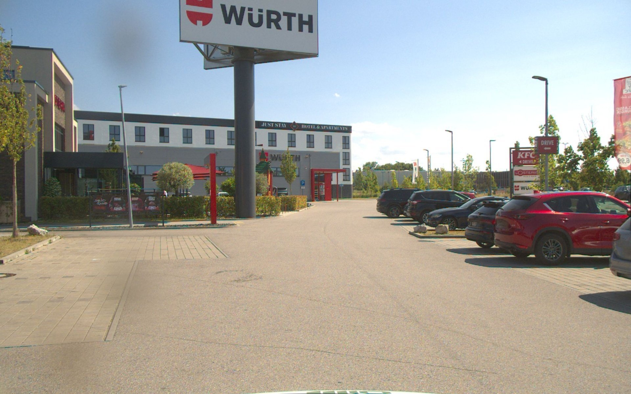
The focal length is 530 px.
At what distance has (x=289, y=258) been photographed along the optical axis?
13.2 m

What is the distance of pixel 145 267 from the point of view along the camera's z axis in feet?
38.2

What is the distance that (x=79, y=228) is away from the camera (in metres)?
23.2

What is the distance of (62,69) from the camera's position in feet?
112

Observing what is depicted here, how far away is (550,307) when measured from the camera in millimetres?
7487

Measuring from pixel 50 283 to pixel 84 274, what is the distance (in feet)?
3.46

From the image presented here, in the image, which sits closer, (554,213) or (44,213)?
(554,213)

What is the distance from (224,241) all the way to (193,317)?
11.4 m

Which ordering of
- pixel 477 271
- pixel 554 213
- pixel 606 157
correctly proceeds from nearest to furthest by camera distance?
pixel 477 271 → pixel 554 213 → pixel 606 157

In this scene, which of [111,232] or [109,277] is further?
[111,232]

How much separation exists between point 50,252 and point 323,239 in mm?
8425

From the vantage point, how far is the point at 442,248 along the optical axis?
15464 mm

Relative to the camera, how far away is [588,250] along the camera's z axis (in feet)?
39.9

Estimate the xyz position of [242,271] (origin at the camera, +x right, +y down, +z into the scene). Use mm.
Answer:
(-1609, 1528, 10957)

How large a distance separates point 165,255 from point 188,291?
5650 mm

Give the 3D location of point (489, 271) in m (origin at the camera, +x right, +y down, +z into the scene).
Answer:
(3.51, 1.53, 11.01)

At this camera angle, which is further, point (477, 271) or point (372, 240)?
point (372, 240)

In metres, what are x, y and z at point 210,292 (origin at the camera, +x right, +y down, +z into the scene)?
(-1.76, 1.51, 8.52)

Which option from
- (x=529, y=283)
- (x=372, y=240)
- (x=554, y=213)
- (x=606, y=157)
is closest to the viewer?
(x=529, y=283)

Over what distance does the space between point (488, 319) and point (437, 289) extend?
2.34 metres

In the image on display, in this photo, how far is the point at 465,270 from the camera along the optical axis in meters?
11.1

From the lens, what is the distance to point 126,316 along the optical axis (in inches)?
267

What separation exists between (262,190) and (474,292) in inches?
1274
